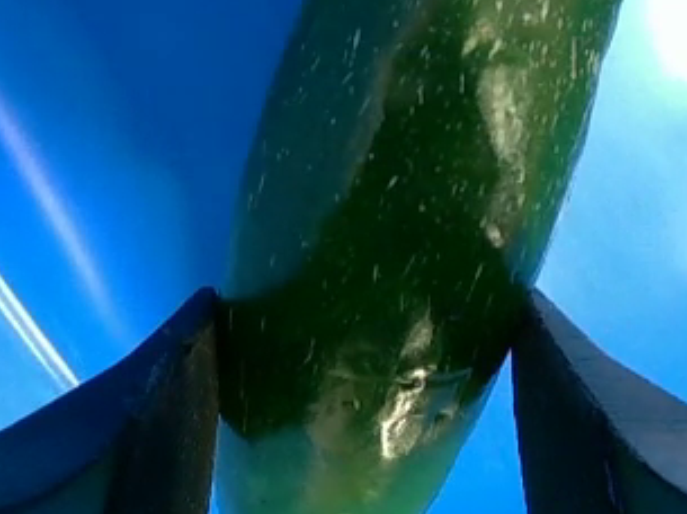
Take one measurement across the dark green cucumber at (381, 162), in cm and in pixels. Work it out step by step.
Real size ≈ 4.4 cm
Opposite edges: (261, 121), (553, 222)
Size in pixels = √((553 - 261)² + (222 - 121)²) = 309 px
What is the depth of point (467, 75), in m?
0.109
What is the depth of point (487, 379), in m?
0.102
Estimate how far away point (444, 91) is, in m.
0.110
